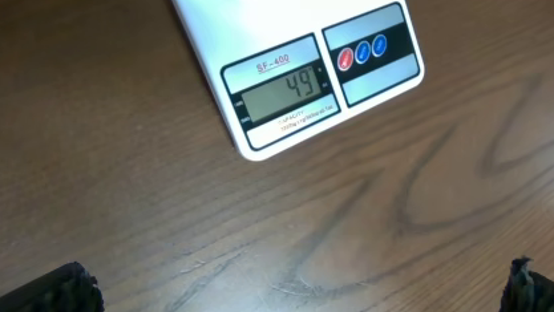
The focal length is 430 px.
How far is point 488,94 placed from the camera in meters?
0.349

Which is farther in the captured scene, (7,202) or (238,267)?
(238,267)

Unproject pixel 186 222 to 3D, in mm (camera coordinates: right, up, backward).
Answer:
(-55, -40, -269)

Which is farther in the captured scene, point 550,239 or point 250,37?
point 550,239

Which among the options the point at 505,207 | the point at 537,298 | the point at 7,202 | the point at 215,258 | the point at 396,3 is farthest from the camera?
the point at 505,207

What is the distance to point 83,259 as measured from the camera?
25.1cm

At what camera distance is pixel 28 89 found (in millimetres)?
243

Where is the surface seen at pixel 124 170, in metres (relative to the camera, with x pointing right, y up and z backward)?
(-0.089, -0.008, -0.258)

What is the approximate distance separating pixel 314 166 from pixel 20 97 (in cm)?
17.9

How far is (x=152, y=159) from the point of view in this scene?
0.863 ft

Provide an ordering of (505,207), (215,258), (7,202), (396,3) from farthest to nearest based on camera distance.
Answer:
(505,207) → (396,3) → (215,258) → (7,202)

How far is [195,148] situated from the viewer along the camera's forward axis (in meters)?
0.272

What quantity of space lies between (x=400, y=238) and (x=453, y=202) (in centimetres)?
5.6

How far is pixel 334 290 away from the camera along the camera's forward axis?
300mm

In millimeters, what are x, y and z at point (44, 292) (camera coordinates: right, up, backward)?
(-43, -25, -83)

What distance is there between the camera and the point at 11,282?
0.785 feet

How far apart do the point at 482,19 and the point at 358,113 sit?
14.9 centimetres

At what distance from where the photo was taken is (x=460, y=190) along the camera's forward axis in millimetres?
338

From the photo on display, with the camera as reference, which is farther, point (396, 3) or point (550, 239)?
point (550, 239)

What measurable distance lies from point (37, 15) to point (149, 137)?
3.55 inches

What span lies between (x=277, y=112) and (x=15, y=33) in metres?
0.151

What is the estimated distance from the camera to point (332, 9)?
0.279m

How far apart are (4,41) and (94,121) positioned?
62 millimetres
